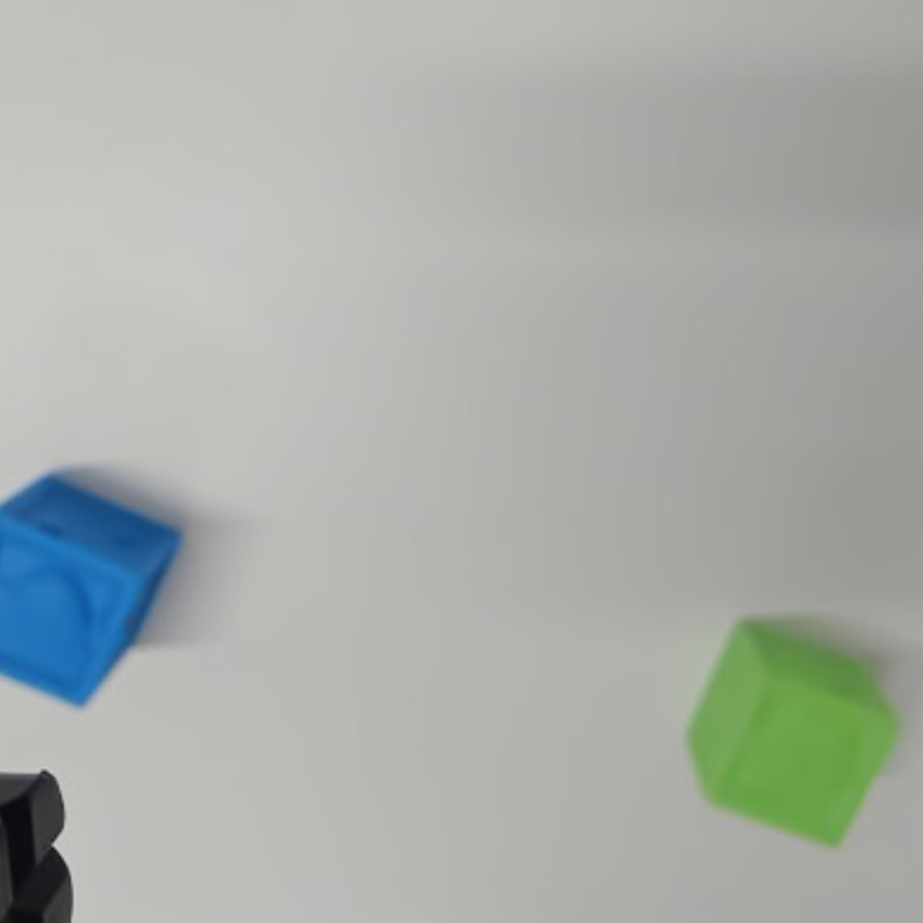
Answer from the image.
Taking the blue cube at (x=53, y=588) as reference, the green cube at (x=794, y=732) appears on the right side in the photo.
the on-screen vertical direction for getting the blue cube at (x=53, y=588) to the green cube at (x=794, y=732) is down
